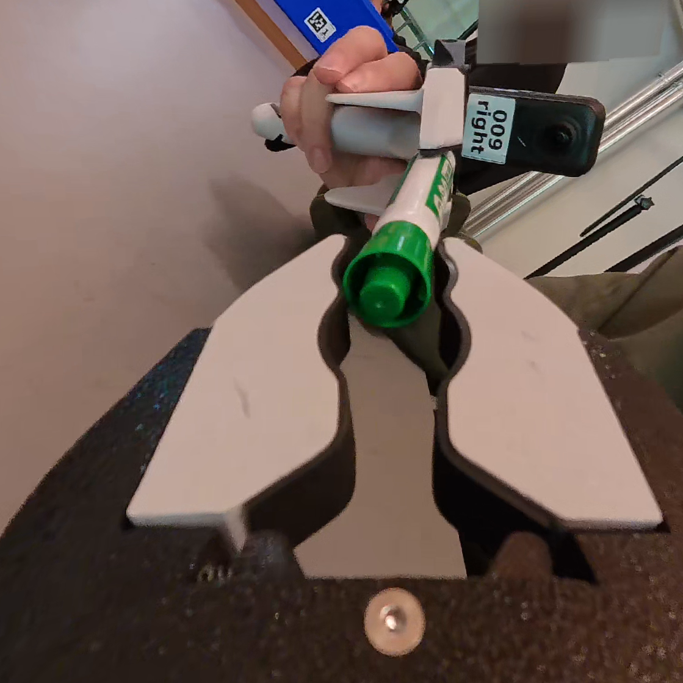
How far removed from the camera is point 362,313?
11.6cm

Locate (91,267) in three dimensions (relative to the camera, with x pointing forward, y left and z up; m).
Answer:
(0.220, 0.104, 0.033)

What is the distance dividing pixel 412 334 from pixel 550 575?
36.9 centimetres

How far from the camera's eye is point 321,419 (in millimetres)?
78

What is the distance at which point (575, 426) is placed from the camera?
2.86 inches

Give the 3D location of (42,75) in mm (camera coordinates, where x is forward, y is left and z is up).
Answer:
(254, 149, 136)

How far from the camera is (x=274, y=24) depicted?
0.608 metres

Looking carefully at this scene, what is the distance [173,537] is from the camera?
6.7cm

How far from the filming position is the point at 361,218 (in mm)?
352

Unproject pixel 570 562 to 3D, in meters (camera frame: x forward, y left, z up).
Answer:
(0.063, -0.030, -0.028)

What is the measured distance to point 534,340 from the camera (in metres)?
0.088

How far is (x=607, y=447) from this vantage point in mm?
69

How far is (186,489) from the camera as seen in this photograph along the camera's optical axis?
2.80 inches
